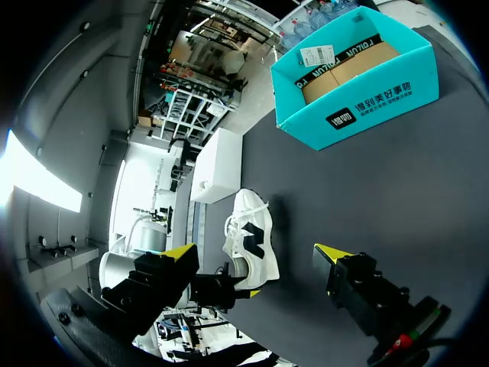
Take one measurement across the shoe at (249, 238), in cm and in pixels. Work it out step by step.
Actual span ~ 12.5 cm
Edge pixels: (224, 242), (270, 236)
Apparent span = sqrt((270 - 224)**2 + (242 - 236)**2) = 46 px
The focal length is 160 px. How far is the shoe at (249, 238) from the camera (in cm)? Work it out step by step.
Depth = focal length * actual span / apparent span = 160 * 12.5 / 46 = 43.5 cm
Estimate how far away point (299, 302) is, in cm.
35.7
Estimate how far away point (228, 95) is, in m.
3.082
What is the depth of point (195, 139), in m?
4.611
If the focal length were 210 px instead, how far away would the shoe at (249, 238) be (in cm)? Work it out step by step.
Depth = focal length * actual span / apparent span = 210 * 12.5 / 46 = 57.1 cm
